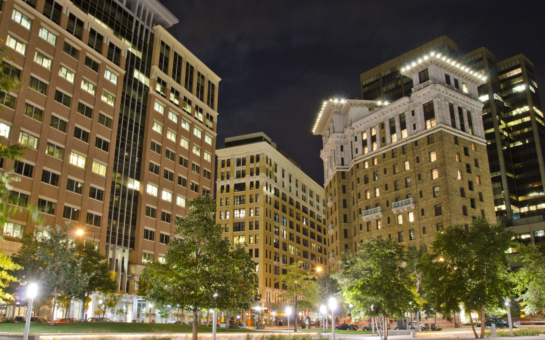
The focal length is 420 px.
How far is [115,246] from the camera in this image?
67.3 m

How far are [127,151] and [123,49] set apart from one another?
18.7 meters

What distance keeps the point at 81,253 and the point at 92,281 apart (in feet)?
13.6

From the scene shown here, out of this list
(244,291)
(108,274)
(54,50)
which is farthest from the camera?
(54,50)

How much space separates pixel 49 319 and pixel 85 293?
502 cm

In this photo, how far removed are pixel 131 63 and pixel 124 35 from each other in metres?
5.17

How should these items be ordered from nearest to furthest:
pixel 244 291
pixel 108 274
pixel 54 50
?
pixel 244 291
pixel 108 274
pixel 54 50

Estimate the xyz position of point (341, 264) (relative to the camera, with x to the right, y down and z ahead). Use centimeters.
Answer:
(834, 1145, 5097)

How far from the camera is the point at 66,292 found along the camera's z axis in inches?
1649

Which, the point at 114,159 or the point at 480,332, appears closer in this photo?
the point at 480,332

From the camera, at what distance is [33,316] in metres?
48.6

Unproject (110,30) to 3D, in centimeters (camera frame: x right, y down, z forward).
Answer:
(-2856, -2455, 7412)

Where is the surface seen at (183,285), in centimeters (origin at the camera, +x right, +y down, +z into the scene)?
(-662, 859, 3131)

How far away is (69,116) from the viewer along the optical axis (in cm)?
6306

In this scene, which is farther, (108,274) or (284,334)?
(108,274)

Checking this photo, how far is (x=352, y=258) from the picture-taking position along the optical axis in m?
52.9

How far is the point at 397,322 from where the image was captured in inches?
2881

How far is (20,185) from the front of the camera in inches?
2135

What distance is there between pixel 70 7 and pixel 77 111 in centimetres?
1693

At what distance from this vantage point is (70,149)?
204 ft

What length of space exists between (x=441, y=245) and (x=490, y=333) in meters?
13.6

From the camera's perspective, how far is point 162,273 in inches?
1216
